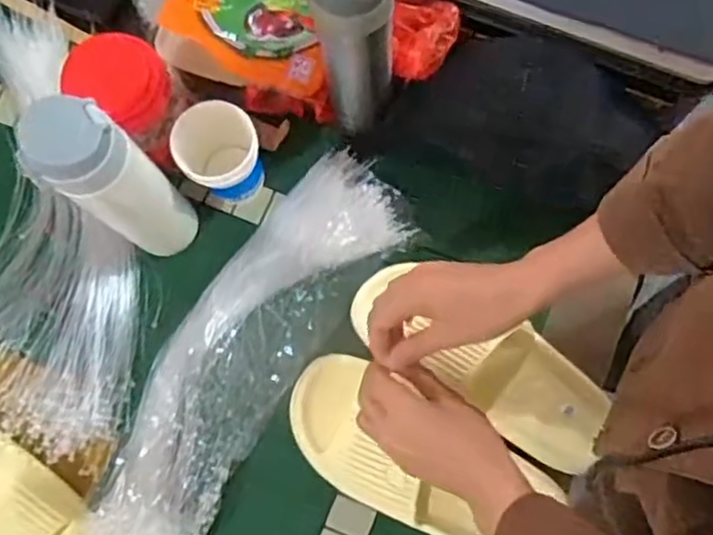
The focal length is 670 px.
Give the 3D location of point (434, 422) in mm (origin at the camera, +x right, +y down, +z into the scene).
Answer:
(56, 109, 471)

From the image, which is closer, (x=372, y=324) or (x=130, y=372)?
(x=372, y=324)

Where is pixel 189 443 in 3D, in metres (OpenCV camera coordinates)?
(-0.147, 0.157, 0.611)

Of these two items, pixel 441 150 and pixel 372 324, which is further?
pixel 441 150

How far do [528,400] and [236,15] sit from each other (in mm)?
441

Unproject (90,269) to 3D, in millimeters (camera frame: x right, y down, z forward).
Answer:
(-257, 2, 670)

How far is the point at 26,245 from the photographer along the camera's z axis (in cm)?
68.1

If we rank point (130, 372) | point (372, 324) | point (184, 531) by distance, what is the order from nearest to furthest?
1. point (372, 324)
2. point (184, 531)
3. point (130, 372)

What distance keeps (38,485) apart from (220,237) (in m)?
0.282

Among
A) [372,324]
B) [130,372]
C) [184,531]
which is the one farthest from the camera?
[130,372]

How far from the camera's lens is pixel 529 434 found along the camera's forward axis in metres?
0.607

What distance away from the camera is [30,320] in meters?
0.670

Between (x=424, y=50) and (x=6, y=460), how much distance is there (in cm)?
52.7

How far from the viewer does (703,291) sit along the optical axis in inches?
15.06

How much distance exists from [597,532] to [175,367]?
0.396 m

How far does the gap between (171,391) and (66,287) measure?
6.06 inches

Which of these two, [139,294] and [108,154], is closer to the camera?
[108,154]

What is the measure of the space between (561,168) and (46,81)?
534mm

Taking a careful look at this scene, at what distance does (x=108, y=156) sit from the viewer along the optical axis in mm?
475

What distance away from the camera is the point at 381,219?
646 millimetres

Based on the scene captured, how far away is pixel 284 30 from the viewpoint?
2.022 feet

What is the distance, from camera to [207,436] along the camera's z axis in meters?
0.618

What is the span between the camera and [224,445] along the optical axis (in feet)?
2.029
